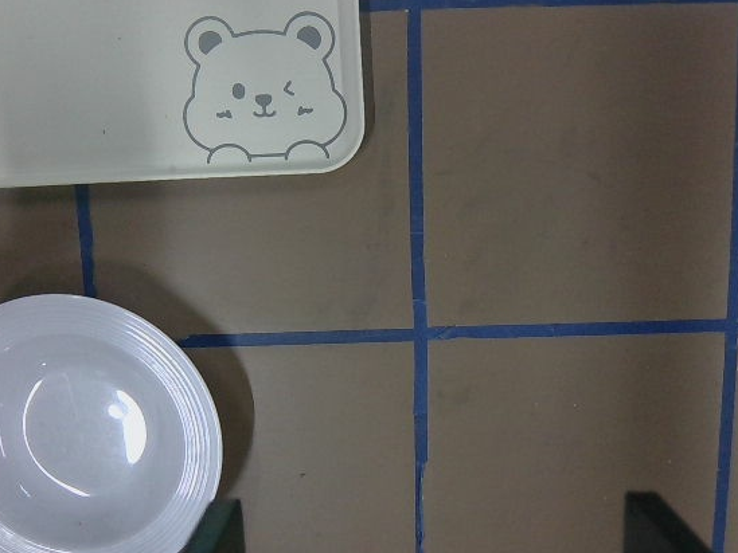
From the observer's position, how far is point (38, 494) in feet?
1.568

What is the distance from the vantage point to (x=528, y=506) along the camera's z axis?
48.7cm

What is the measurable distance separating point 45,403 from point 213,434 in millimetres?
132

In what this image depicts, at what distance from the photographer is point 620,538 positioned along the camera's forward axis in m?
0.489

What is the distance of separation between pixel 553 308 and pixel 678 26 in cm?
22.0

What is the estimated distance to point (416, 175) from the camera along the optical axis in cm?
45.3

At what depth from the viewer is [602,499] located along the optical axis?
48.5 cm

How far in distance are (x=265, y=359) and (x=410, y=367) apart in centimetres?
11.0

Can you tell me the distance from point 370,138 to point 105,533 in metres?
0.358

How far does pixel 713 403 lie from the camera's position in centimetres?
47.2

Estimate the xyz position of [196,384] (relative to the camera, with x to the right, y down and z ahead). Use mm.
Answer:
(-124, 78, 451)

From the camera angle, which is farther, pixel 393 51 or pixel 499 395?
pixel 499 395

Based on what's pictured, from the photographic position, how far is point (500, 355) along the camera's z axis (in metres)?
0.470

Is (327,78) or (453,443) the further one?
(453,443)

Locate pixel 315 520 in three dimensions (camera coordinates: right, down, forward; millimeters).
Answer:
(-42, 193, 491)

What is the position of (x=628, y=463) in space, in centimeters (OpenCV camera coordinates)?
(20.4, 14.7, 48.0)

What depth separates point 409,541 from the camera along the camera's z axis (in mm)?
492

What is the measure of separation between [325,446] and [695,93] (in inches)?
14.95

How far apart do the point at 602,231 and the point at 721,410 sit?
0.560 ft

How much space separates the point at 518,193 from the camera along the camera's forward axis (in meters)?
0.454
